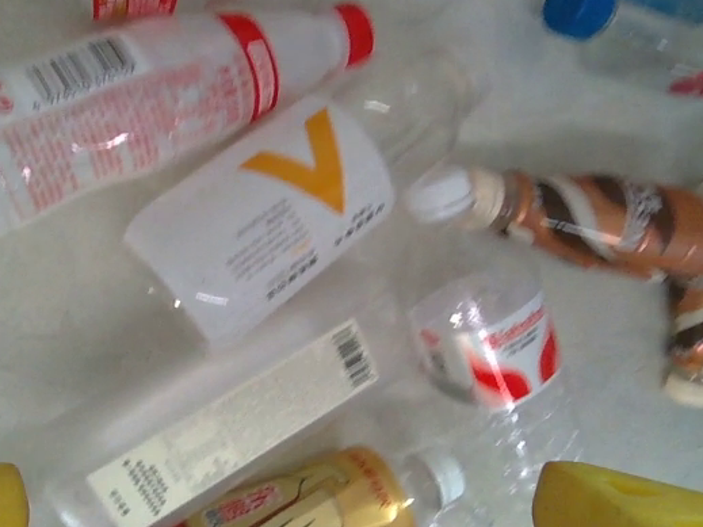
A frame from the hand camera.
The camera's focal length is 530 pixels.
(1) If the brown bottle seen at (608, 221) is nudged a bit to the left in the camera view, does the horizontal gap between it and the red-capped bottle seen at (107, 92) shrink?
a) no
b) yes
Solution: b
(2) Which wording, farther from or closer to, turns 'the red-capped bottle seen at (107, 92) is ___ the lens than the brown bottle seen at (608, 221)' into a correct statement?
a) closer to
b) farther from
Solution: a
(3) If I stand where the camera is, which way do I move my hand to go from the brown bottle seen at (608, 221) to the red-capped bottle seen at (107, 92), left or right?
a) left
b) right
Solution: a
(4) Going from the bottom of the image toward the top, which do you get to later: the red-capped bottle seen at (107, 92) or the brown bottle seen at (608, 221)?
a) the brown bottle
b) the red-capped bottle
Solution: b
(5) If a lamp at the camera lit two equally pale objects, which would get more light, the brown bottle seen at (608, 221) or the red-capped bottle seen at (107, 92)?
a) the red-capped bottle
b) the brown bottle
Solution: a
